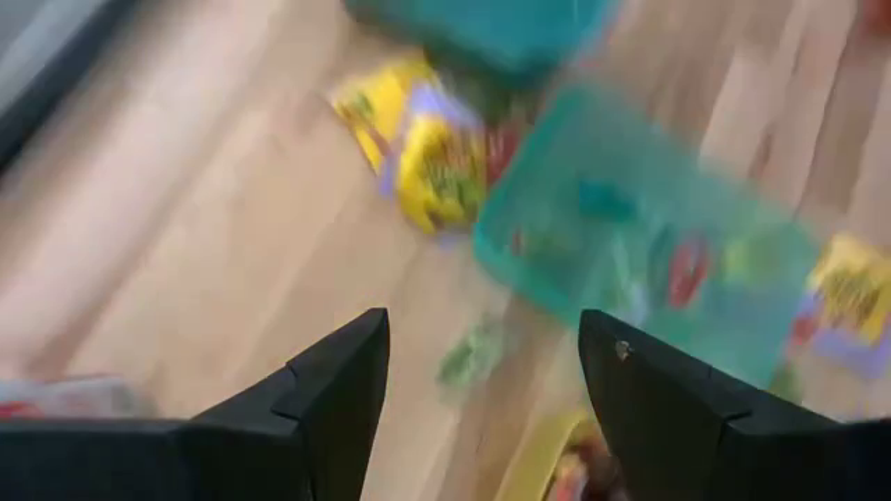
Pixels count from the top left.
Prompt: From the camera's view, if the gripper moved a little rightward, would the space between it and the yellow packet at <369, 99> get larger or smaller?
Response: larger

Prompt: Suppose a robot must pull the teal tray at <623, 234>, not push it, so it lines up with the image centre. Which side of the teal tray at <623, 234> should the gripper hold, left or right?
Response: left

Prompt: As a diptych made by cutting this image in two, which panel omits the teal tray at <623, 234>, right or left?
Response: left

